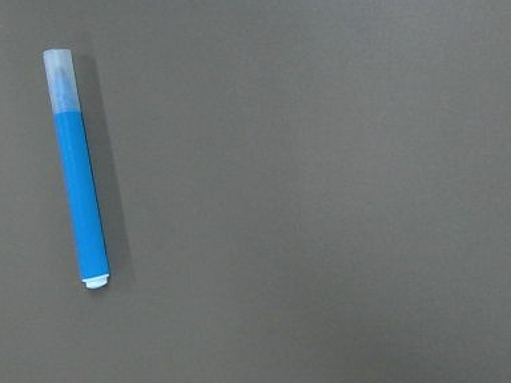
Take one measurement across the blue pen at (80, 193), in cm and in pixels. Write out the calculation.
True span: about 13.4 cm
Edge pixels: (55, 50), (97, 288)
Apparent span = sqrt((97 - 55)^2 + (288 - 50)^2) = 242 px
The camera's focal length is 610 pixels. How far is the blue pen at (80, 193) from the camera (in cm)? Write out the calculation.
Distance = focal length * true span / apparent span = 610 * 13.4 / 242 = 33.8 cm
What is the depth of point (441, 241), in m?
0.322
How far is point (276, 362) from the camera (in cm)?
33.4
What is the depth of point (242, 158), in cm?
33.6
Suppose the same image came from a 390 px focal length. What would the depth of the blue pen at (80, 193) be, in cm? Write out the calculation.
Distance = focal length * true span / apparent span = 390 * 13.4 / 242 = 21.6 cm
